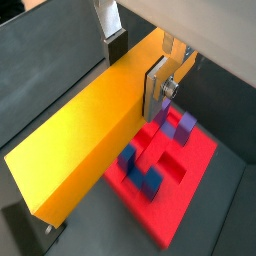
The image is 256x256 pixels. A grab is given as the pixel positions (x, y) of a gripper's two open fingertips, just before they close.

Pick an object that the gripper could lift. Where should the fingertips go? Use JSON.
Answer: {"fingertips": [[141, 174], [161, 196]]}

